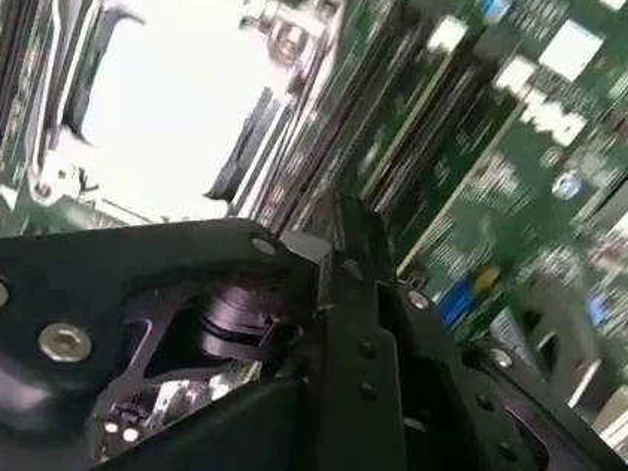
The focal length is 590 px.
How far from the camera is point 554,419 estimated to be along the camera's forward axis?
105 mm

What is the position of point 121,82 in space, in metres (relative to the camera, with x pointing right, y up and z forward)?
(-0.055, 0.044, 0.171)

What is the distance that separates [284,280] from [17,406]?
0.192 feet

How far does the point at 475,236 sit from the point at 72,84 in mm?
136

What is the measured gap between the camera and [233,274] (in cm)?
10.4

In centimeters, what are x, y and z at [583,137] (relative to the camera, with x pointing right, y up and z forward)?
(8.3, 3.0, 18.3)

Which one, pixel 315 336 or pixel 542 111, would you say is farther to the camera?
pixel 542 111

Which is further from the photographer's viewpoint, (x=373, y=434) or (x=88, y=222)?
(x=88, y=222)

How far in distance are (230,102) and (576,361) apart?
0.386 ft

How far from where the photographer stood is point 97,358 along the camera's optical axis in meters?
0.070

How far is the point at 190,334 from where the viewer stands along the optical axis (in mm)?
107

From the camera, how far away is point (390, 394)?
0.085m

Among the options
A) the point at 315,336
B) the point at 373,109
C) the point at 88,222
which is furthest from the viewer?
the point at 88,222

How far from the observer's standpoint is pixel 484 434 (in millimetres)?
85

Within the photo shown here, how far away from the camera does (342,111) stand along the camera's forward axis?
7.05 inches

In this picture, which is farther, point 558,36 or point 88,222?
point 88,222

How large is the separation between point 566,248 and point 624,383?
0.070m

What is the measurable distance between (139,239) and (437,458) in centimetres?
5.8

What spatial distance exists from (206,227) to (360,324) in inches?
1.33

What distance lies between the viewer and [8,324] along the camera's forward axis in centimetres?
6.9

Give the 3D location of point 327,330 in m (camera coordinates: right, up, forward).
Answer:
(0.002, -0.015, 0.094)

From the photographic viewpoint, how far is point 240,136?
7.06 inches

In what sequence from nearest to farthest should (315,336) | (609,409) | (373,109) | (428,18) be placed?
(315,336)
(428,18)
(373,109)
(609,409)
